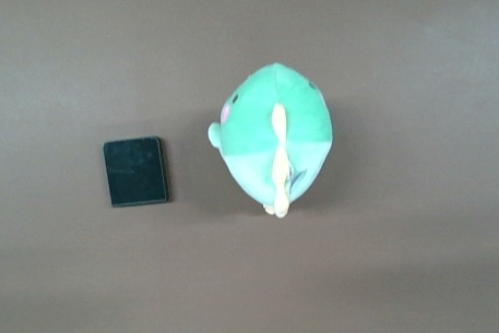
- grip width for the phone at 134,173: 0.078 meters.
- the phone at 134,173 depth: 0.539 meters.
